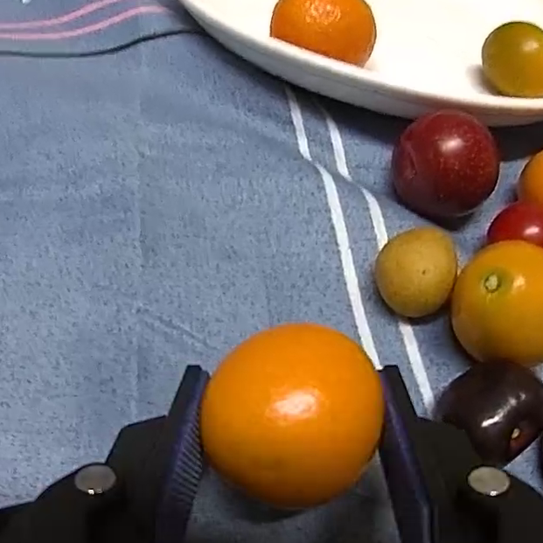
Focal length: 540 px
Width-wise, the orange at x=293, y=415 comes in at 3.5 cm.
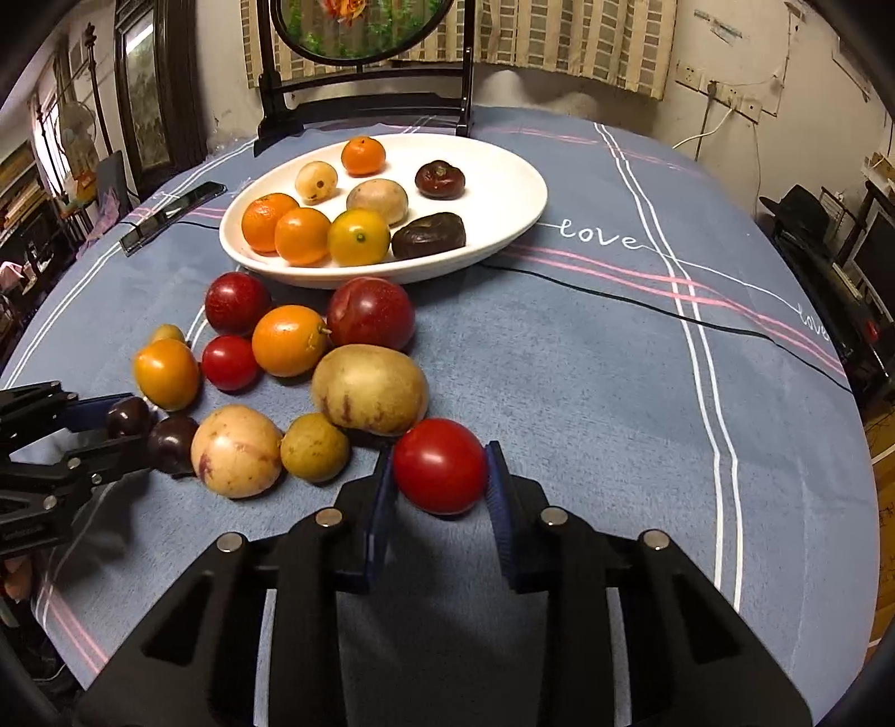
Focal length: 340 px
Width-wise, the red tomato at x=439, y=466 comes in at 3.2 cm.
